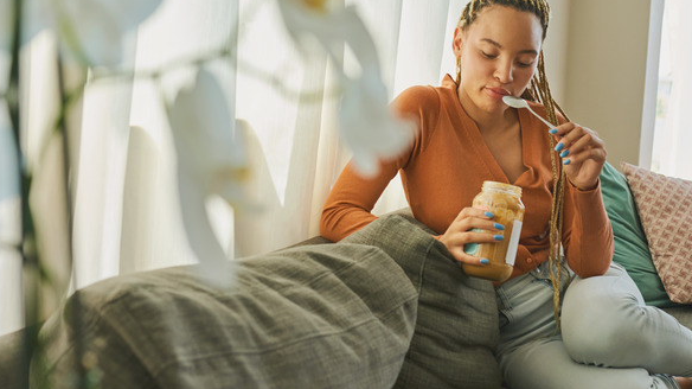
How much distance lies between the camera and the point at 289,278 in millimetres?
1065

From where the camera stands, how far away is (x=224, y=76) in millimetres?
1302

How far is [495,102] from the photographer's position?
163 cm

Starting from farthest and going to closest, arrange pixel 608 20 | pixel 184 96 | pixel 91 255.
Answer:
pixel 608 20 > pixel 91 255 > pixel 184 96

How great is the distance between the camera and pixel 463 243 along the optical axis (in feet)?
4.32

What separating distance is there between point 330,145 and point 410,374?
0.64 metres

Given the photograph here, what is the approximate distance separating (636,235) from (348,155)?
0.99 meters

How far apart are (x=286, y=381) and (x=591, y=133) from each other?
91 cm

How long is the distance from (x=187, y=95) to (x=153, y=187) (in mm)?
1101

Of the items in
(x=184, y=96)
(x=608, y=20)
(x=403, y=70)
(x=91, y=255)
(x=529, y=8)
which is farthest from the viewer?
(x=608, y=20)

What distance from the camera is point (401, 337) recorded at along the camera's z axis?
1.12 metres

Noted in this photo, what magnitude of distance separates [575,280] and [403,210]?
15.7 inches

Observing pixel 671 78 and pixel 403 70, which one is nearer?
pixel 403 70

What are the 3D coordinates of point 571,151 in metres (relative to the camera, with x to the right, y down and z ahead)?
(0.44, -0.08, 1.49)

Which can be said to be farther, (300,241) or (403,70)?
(403,70)

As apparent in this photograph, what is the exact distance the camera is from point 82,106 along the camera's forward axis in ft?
3.67

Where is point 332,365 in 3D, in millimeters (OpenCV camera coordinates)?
(-17, 211, 942)

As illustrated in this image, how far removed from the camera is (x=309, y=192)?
167cm

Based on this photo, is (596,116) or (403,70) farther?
(596,116)

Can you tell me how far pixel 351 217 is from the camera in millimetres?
1528

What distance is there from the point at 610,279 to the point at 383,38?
74 centimetres

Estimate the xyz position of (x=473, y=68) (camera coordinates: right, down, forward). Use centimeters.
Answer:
(27, -27, 163)

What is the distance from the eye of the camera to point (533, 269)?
1613 millimetres
